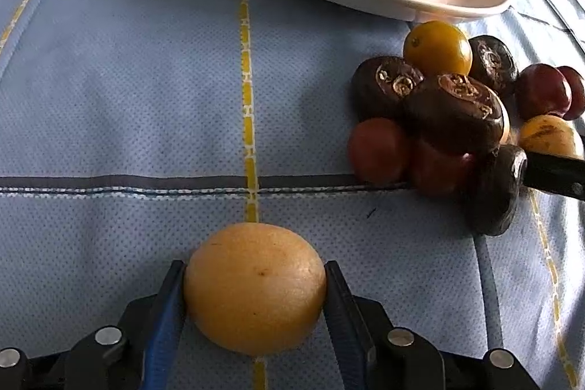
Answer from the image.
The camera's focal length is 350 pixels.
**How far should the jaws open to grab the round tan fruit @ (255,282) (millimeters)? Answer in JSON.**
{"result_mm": 42}

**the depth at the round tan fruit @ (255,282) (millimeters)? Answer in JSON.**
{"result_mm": 95}

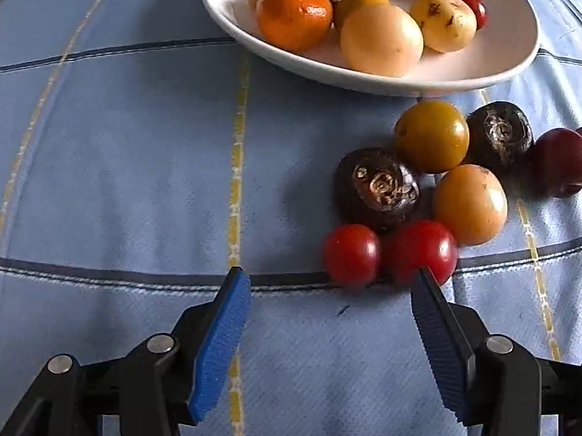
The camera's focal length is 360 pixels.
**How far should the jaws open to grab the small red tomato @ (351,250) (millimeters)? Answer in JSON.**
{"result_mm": 24}

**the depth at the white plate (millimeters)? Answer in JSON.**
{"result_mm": 225}

